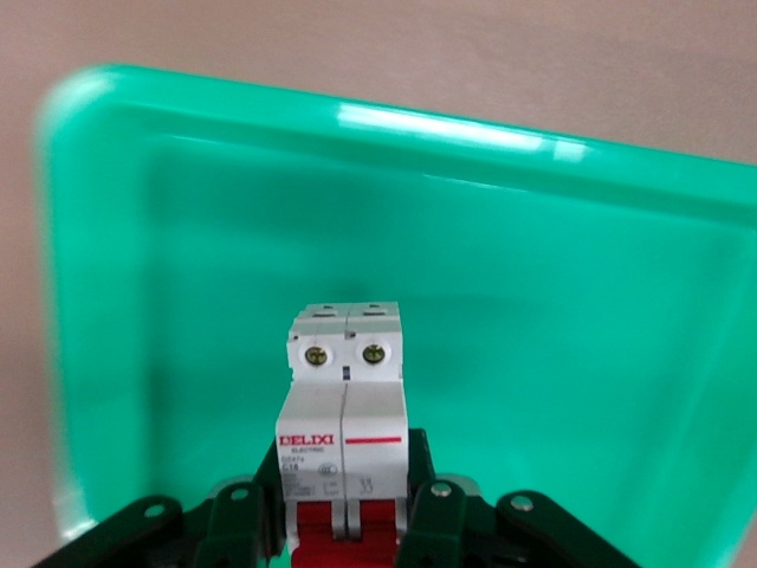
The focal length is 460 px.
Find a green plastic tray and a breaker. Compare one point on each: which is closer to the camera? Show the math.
Green plastic tray: at (569, 275), depth ~ 21.6 cm
Breaker: at (343, 419), depth ~ 13.0 cm
Depths: 13.0 < 21.6
Closer: breaker
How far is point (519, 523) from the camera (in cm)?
10.1
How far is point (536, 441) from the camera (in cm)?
24.6
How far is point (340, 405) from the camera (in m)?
0.136
